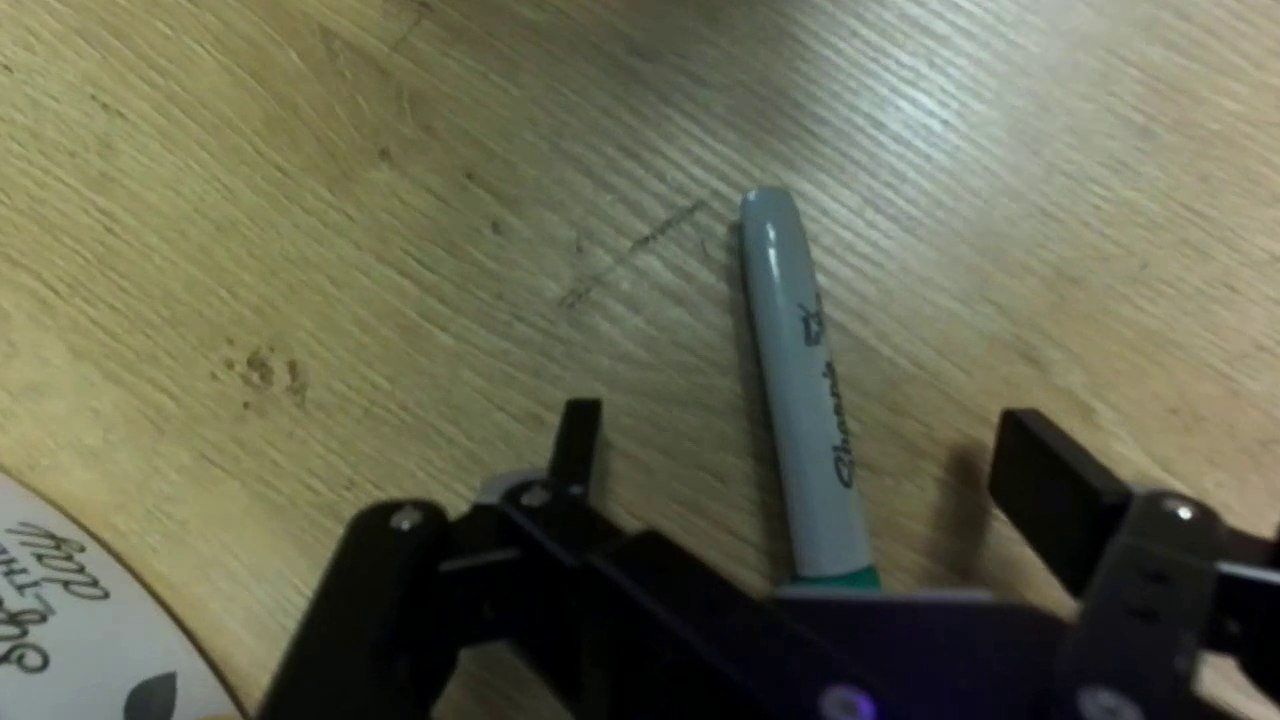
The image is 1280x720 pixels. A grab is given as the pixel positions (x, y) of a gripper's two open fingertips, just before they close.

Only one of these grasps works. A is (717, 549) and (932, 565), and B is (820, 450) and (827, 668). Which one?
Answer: A

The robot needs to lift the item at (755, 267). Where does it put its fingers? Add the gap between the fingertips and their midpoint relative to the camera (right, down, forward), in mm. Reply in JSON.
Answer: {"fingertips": [[712, 394], [876, 370]], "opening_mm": 38, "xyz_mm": [35, 5, 170]}

